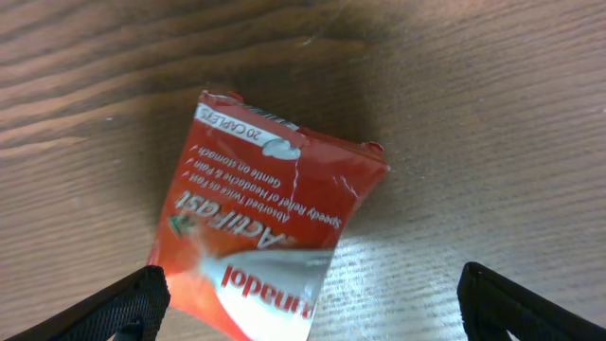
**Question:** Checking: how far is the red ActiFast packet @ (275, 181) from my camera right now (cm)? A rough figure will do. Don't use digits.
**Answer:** ten centimetres

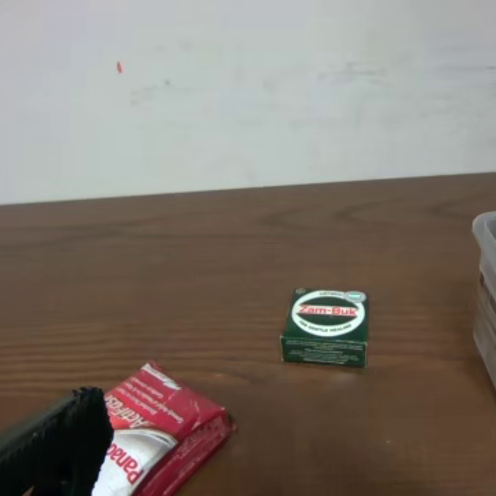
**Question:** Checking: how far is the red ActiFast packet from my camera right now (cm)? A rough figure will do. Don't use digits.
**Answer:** twenty-five centimetres

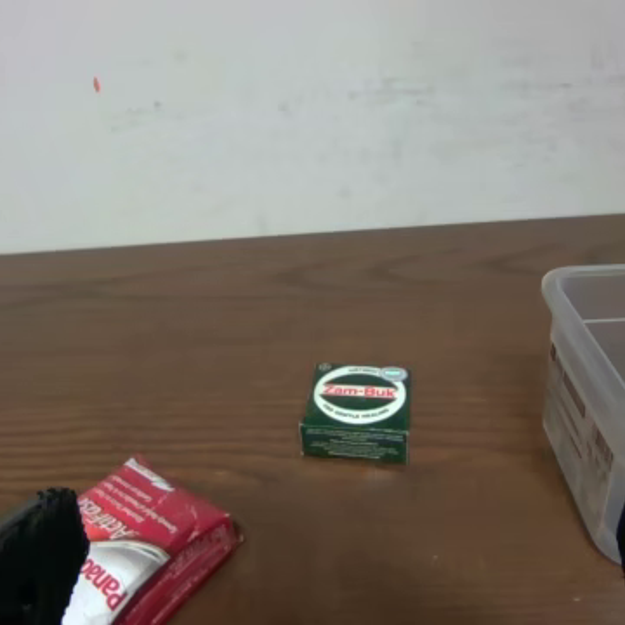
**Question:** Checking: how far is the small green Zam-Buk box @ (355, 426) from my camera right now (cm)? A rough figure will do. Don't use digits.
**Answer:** thirty-two centimetres

